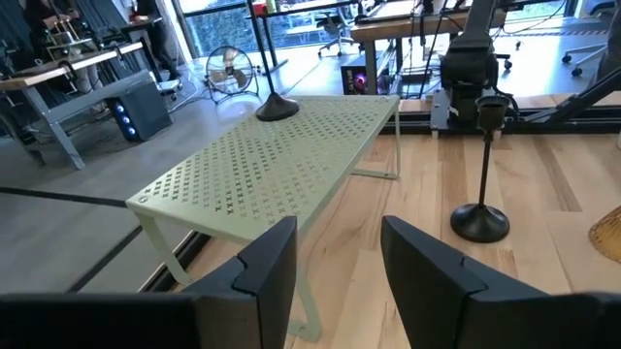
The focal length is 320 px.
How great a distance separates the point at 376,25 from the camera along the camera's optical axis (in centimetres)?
176.0

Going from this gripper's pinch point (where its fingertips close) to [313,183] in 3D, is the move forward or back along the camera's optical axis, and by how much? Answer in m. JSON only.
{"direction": "forward", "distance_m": 0.209}

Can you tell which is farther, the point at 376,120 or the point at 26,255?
the point at 26,255

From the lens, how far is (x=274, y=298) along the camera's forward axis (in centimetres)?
7.1

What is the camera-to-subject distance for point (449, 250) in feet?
0.26

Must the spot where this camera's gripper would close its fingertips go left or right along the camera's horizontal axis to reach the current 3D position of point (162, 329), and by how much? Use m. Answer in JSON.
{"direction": "left", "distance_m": 0.027}

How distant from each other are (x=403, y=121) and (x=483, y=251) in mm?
371

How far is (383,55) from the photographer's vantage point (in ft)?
8.14

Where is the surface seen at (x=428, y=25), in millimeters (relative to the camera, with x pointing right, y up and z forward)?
(592, 780, 1597)

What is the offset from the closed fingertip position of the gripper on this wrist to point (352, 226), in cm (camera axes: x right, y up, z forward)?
(4.9, -5.3, 35.6)

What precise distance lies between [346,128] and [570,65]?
136.09 inches

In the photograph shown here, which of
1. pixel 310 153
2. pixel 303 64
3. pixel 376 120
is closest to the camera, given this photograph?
pixel 310 153

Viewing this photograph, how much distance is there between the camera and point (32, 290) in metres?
1.73

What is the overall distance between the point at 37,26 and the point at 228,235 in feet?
14.88

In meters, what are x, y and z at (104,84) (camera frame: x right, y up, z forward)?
(-2.378, 1.063, 3.550)

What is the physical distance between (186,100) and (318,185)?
429.0 cm

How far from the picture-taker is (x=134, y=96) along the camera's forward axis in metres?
3.18

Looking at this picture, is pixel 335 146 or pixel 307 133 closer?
pixel 335 146

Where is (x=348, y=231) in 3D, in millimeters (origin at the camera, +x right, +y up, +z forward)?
(52, -78, 458)

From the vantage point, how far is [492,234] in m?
0.39

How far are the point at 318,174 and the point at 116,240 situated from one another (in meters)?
2.08

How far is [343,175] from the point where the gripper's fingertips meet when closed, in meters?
0.22

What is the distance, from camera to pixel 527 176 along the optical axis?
486mm

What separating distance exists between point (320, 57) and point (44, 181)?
3.64 metres

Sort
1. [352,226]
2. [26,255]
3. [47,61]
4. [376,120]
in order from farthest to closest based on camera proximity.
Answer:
[47,61], [26,255], [352,226], [376,120]

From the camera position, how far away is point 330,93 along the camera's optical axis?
335.7 cm

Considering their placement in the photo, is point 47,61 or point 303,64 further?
point 303,64
